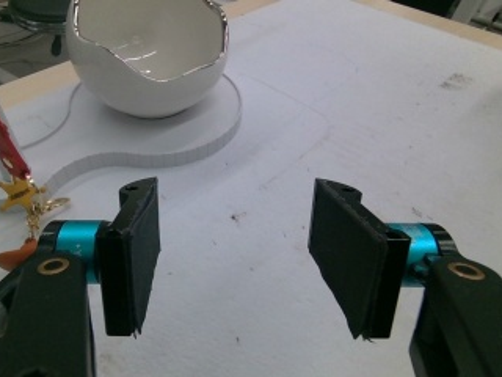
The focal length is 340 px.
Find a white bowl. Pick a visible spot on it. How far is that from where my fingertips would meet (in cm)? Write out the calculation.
Where the fingertips would meet: at (231, 211), depth: about 11.4 cm
White bowl: at (148, 44), depth: about 33.5 cm
Ahead = object depth - fingertip depth = 33.5 - 11.4 = 22.1 cm
Right of the fingertips: about -6.3 cm
Down from the fingertips: about -14.9 cm
Distance = sqrt(ahead^2 + right^2 + down^2) = sqrt(22.1^2 + (-6.3)^2 + (-14.9)^2) = 27.4 cm
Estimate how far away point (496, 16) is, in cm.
202.0
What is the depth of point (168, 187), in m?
0.274
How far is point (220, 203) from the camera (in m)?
0.265
